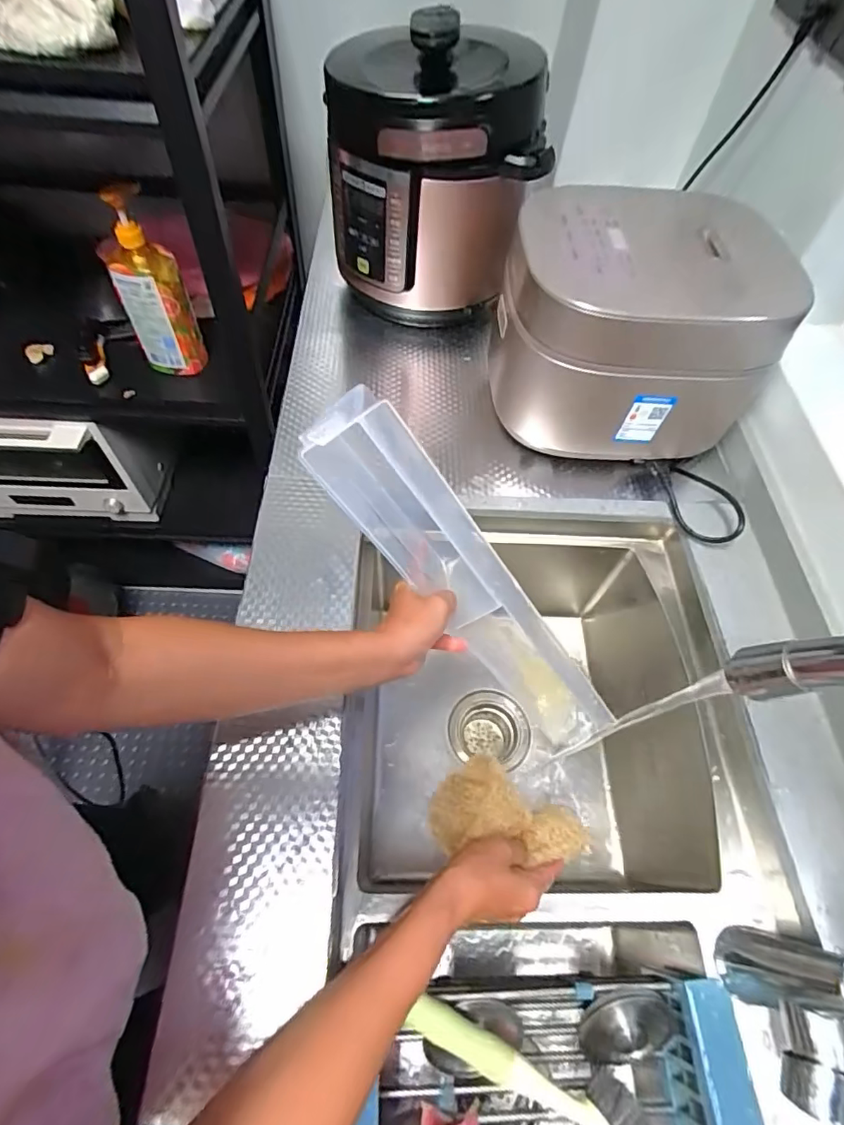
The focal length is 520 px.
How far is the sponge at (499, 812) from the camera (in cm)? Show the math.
Endpoints: (446, 775), (572, 859)
True span ≈ 13.9 cm
Span in pixels = √((572 - 446)² + (859 - 775)²) = 151 px
Depth = focal length × true span / span in pixels = 520 × 13.9 / 151 = 47.9 cm
